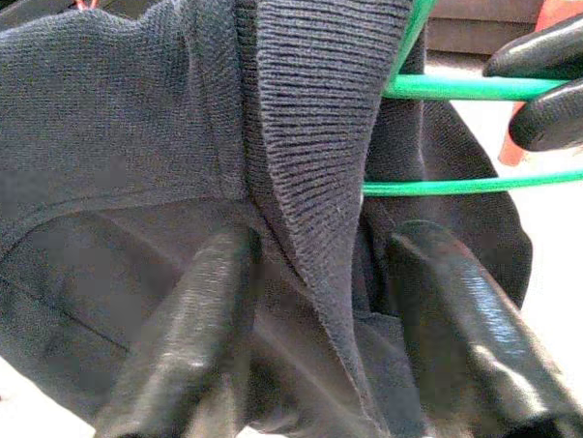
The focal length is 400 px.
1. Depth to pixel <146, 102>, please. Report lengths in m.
0.092 m
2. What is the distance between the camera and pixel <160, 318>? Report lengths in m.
0.061 m
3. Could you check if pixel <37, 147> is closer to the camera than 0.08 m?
no
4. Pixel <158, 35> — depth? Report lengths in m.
0.085 m
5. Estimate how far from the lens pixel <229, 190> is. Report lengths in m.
0.101 m
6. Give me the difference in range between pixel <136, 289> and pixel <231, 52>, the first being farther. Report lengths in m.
0.067 m
